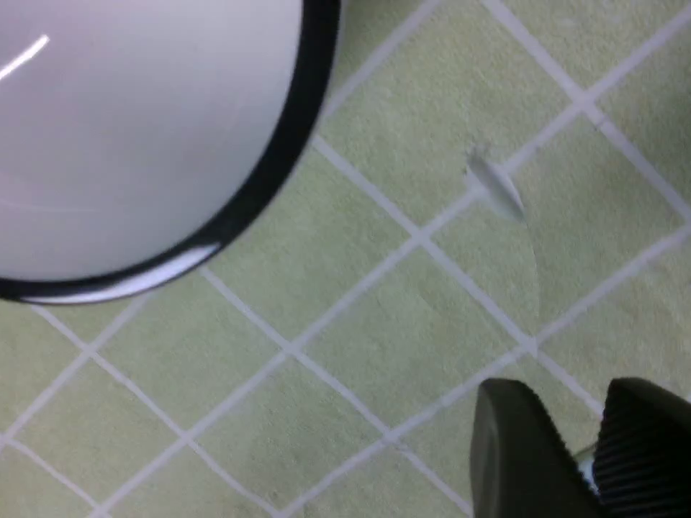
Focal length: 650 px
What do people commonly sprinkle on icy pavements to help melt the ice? Salt
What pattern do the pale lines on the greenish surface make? They cross each other to form a grid of squares, like tiles.
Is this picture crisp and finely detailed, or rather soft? It is rather soft, with slightly blurred edges and little fine detail.
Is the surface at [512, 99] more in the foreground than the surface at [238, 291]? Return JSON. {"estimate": true}
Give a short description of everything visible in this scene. A round white item with a black rim fills the upper left, above a greenish surface marked with pale grid lines. A small, pale, elongated object lies on the surface to the right of it. Dark gripper fingers reach in at the lower right.
